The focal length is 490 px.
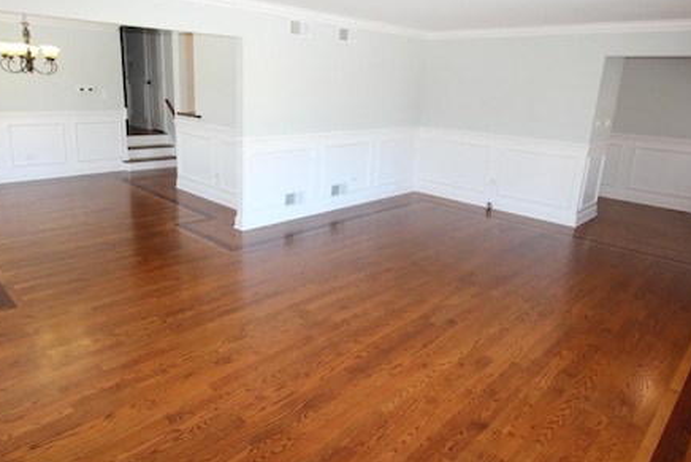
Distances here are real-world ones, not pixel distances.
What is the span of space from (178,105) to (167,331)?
4.71 metres

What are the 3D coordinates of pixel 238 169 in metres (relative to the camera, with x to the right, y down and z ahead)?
(-1.21, -0.70, 5.35)

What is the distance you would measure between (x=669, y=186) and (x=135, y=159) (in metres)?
8.40

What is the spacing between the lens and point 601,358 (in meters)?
3.37

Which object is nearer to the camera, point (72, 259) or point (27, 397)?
point (27, 397)

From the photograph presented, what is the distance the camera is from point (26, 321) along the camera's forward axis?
128 inches

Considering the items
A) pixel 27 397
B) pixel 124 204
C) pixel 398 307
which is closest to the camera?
pixel 27 397

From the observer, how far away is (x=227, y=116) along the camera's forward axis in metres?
5.95

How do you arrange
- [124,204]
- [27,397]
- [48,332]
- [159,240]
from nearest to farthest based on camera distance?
[27,397], [48,332], [159,240], [124,204]

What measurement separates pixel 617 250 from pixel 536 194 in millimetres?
1345

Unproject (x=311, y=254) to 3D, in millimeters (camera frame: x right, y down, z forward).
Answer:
(-357, 235, 4873)

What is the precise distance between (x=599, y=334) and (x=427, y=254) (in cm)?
180

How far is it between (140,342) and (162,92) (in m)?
7.54

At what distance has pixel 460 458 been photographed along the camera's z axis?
2409mm

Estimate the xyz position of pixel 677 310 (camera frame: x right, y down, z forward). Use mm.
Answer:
(2642, 630, 4151)

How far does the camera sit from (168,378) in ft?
9.16

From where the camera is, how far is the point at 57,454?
2175mm

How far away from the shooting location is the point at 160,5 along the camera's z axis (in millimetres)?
4037

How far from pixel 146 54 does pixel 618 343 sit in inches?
393

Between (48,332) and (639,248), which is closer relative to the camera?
(48,332)

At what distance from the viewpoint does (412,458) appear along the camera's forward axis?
2.38 metres

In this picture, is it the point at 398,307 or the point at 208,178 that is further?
the point at 208,178

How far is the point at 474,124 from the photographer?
23.0 ft
